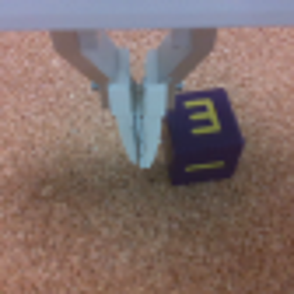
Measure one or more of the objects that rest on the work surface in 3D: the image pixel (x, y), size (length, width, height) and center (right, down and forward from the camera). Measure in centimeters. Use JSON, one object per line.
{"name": "purple cube", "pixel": [204, 134], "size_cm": [3.5, 3.5, 3.7], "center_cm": [2.6, -0.4, 19.4]}

